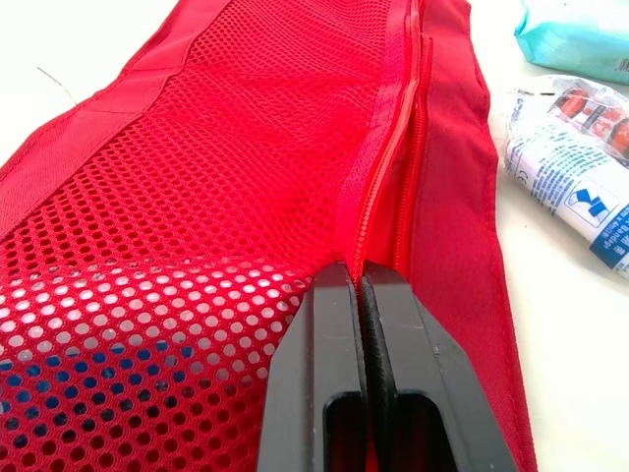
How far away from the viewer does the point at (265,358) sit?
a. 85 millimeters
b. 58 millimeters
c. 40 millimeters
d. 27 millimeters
a
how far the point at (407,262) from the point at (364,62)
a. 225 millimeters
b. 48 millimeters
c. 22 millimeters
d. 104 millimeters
d
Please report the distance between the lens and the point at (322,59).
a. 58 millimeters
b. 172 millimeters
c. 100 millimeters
b
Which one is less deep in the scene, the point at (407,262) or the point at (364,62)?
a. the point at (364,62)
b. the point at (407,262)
b
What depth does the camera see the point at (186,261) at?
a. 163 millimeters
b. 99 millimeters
b
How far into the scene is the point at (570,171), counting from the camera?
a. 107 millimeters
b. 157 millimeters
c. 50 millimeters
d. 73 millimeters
b
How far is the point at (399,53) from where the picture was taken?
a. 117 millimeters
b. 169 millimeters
b
